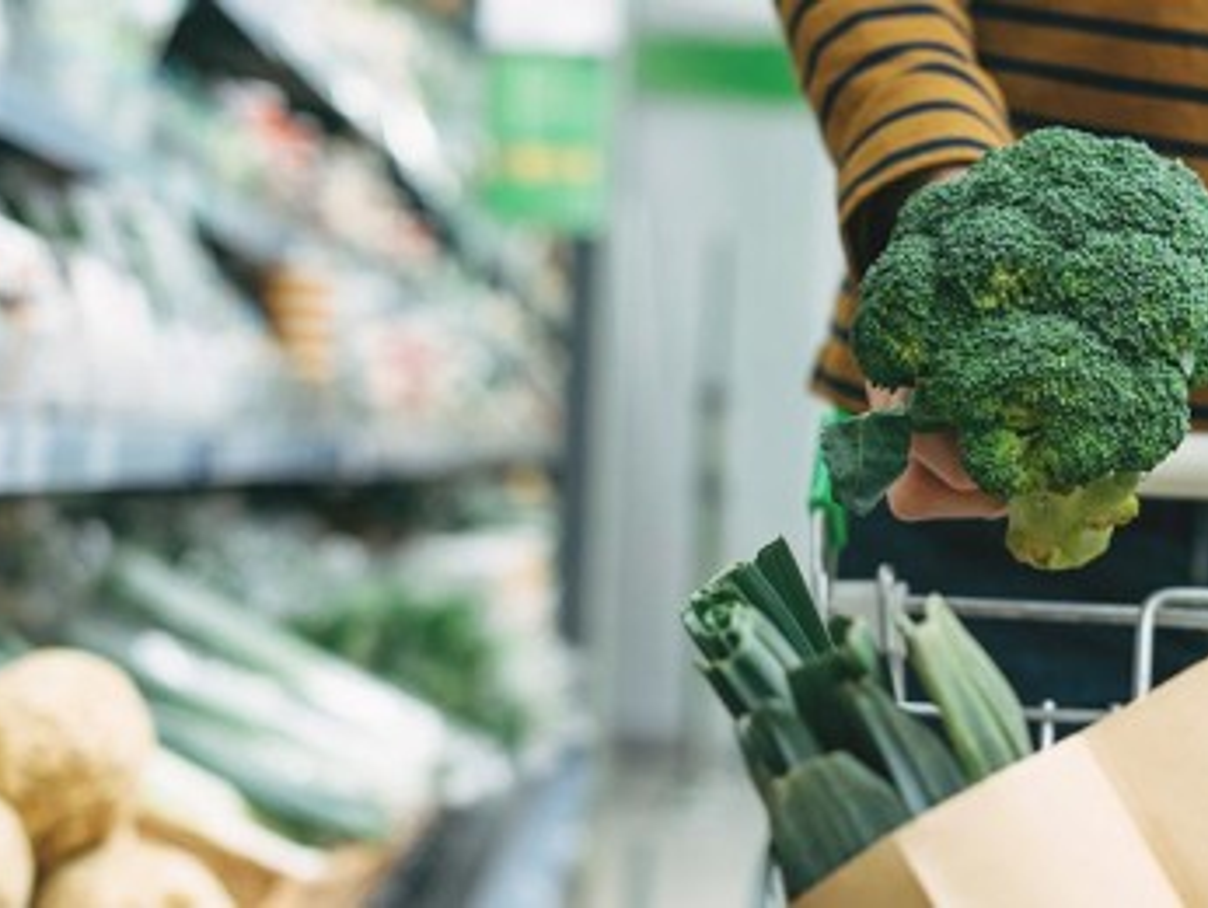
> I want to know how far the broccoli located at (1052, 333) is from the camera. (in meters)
The camera is 1.409m from the broccoli located at (1052, 333).
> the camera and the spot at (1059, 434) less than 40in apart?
no
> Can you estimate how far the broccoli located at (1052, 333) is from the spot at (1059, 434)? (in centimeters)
Approximately 3.6cm.
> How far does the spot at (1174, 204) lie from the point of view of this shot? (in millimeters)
Roughly 1432mm from the viewpoint.
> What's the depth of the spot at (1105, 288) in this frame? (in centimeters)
Looks like 141.2cm.
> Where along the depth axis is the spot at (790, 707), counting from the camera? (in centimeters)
It's 127.7cm away.
